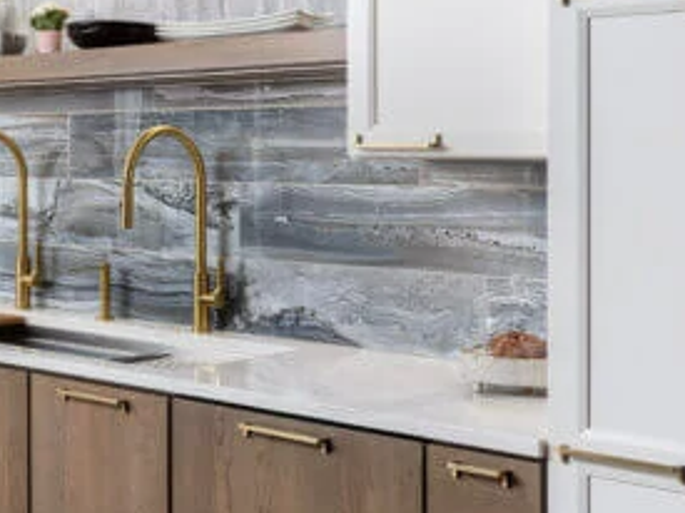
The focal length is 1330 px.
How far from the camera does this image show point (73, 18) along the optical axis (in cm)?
383

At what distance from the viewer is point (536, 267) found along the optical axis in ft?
9.96

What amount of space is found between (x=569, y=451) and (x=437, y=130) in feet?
2.47

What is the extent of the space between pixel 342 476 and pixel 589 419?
50 centimetres

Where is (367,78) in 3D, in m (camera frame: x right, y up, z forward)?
(0.05, 0.37, 2.81)

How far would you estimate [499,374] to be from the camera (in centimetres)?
264

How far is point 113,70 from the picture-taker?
10.9 feet

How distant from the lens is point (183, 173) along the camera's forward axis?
363cm

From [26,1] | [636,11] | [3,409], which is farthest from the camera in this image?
[26,1]

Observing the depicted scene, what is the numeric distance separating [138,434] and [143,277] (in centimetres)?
97

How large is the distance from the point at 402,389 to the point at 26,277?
1.58m

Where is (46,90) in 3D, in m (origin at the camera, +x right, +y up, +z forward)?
(-0.89, 0.50, 3.94)

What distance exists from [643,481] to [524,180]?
38.1 inches

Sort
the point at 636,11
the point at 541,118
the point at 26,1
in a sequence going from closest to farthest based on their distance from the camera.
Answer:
1. the point at 636,11
2. the point at 541,118
3. the point at 26,1

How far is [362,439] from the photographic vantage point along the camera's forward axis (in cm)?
249

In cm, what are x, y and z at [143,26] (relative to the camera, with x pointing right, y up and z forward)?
(-50, 58, 332)

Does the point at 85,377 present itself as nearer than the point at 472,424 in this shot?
No

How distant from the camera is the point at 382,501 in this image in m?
2.47

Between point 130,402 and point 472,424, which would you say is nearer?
point 472,424

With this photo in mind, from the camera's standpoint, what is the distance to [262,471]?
264 centimetres

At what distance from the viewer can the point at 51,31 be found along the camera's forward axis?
3.55m

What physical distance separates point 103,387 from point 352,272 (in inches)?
28.8

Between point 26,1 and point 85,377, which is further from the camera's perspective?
point 26,1
